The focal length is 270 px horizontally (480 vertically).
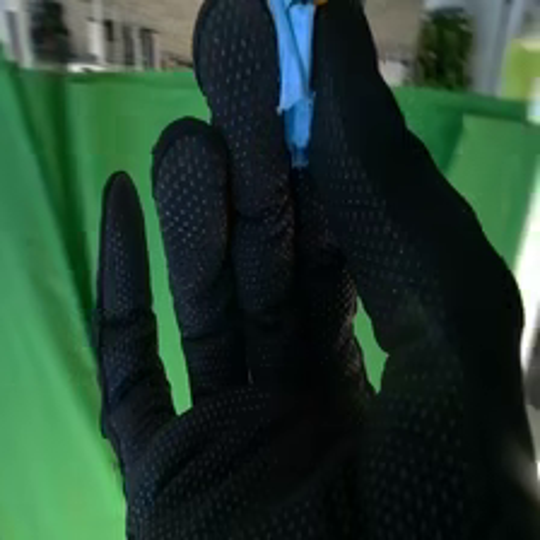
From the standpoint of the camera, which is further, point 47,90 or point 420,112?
point 420,112

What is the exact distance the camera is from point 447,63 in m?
2.581

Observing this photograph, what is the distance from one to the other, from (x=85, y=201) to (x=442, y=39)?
3010 mm

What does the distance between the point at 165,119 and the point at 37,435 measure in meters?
0.681

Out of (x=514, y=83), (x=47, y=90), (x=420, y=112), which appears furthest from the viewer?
(x=514, y=83)

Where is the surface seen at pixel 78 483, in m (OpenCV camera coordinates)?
(-0.652, 0.407, 0.907)

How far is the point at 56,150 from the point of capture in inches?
26.70

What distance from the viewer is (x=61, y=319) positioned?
781 mm

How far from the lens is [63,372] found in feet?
2.684

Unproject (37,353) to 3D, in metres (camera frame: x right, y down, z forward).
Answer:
(-0.680, 0.139, 0.782)

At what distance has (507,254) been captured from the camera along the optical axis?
1069 millimetres

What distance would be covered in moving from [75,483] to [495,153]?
1567 millimetres

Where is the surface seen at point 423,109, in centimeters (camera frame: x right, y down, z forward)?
(50.2, -29.7, 90.2)

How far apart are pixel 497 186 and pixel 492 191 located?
19 mm

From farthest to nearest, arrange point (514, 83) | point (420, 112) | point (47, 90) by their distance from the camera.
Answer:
point (514, 83) → point (420, 112) → point (47, 90)

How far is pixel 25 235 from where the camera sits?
703 millimetres

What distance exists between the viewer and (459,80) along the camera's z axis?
8.401ft

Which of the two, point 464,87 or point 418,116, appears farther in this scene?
point 464,87

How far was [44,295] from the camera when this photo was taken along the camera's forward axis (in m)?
0.751

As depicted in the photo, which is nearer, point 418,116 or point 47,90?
point 47,90

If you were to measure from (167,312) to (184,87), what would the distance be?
15.42 inches

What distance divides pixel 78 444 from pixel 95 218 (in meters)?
0.450

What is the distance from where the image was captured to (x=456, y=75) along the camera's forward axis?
101.09 inches
